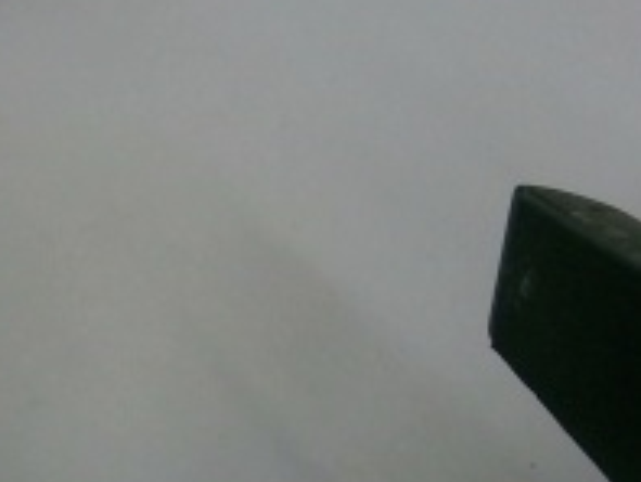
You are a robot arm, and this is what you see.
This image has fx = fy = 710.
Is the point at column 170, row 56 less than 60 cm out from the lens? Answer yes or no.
Yes.
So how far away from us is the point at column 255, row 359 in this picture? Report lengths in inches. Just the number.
8
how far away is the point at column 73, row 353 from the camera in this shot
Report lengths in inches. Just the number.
8
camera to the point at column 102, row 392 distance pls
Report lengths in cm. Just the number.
19
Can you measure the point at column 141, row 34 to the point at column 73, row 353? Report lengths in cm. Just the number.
13
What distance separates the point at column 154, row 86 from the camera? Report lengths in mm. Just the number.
251
